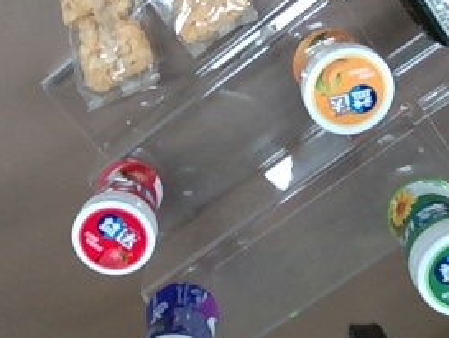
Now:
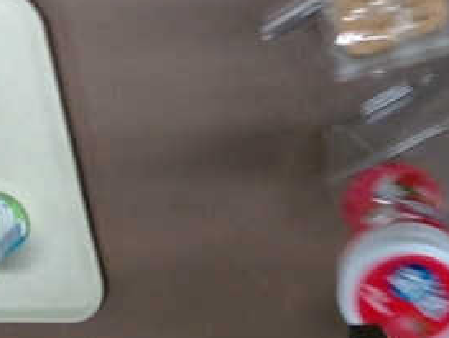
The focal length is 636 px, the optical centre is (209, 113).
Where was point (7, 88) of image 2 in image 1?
out of view
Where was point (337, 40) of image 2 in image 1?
[84, 83]
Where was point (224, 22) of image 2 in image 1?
[20, 79]
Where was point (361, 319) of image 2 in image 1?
[88, 256]
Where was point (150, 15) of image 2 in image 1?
out of view
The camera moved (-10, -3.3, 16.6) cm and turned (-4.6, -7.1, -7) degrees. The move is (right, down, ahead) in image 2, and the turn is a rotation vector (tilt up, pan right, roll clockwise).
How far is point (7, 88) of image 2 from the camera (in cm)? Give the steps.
Match in image 1: out of view, so can't triangulate
Depth by eye ~ 45.5 cm
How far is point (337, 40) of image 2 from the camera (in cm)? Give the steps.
Match in image 1: (84, 83)
Lens distortion: small
Without the rotation = (84, 83) rotated by (4.6, 7.1, 7) degrees = (171, 22)
Parallax in x = 171 - 337 = -166 px
Pixels from centre = 171 - 209 = -38 px
Depth = (focal length * move right - pixels from centre * move ahead) / parallax = (636 * (-10) - (-38) * 16.6) / (-166) = (-6360 - (-630.8)) / (-166) = -5729.2 / (-166) = 34.5 cm
